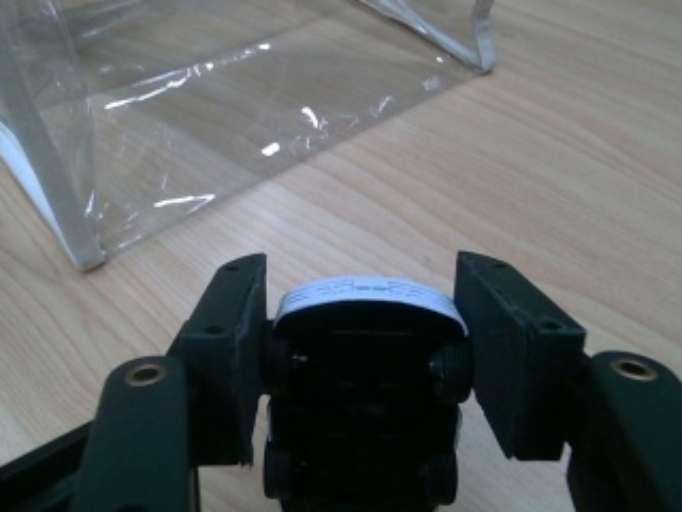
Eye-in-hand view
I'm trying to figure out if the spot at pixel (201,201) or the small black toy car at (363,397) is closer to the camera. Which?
the small black toy car at (363,397)

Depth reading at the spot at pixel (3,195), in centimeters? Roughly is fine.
20 cm

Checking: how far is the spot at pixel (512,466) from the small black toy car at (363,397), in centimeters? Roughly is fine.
9 cm

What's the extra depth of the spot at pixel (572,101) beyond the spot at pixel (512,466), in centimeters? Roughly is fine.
12 cm

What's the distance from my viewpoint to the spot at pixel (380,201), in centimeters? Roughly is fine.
21 cm

